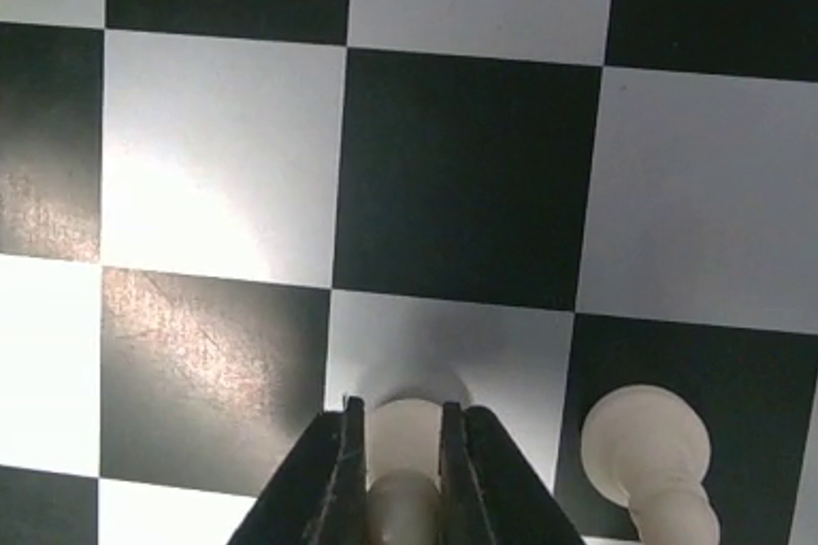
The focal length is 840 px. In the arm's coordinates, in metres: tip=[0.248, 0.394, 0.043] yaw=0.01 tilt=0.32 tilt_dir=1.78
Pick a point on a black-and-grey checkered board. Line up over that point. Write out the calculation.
Black-and-grey checkered board: at (669, 81)
Going straight down, the gripper lands at: (403, 449)
Error right in the picture ≈ 0.031 m
Error up in the picture ≈ 0.041 m
Picture right, in the arm's axes = (cos(yaw), sin(yaw)) = (cos(0.01), sin(0.01)) = (1.000, 0.010)
Picture up, in the arm's axes = (-sin(yaw), cos(yaw)) = (-0.010, 1.000)
Move = error right × picture right + error up × picture up = 0.031 × (1.000, 0.010) + 0.041 × (-0.010, 1.000) = (0.031, 0.041) m
Goal = tip + move = (0.248, 0.394) + (0.031, 0.041) = (0.279, 0.435) m
Distance to move = √(0.031² + 0.041²) = 0.051 m
Lined up already (within 0.02 m)? 0.051 ≥ 0.02, so no
